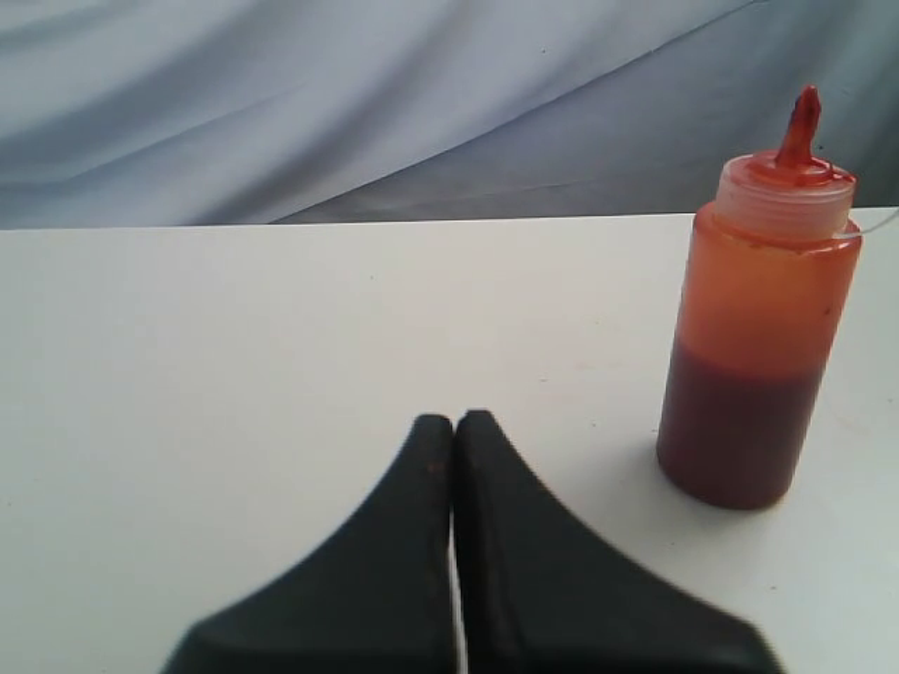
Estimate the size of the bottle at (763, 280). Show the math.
Actual size ~ 20.3 cm
Edges: (699, 497), (817, 98)
Size in the image = sqrt((817 - 699)**2 + (497 - 98)**2) = 416 px
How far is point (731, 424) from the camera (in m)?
0.339
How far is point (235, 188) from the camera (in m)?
1.128
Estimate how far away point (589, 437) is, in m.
0.414
